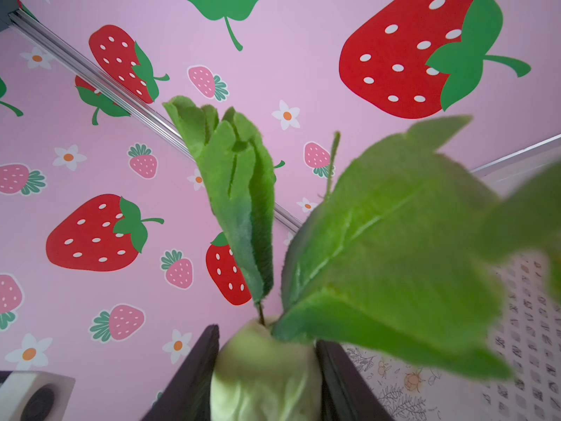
Q: Find the depth of the spot at pixel [81, 102]. Measure in mm. Just the number.
A: 575
Q: Say how far the spot at pixel [81, 102] is from the spot at pixel [64, 114]. Measure in mm. Just the number.
A: 51
Q: Depth estimate for the spot at pixel [258, 236], please. Measure in mm. Just the number.
A: 82
Q: How far into the scene is the spot at pixel [142, 49], counting from the camera? Measure in mm. Just the number.
A: 500
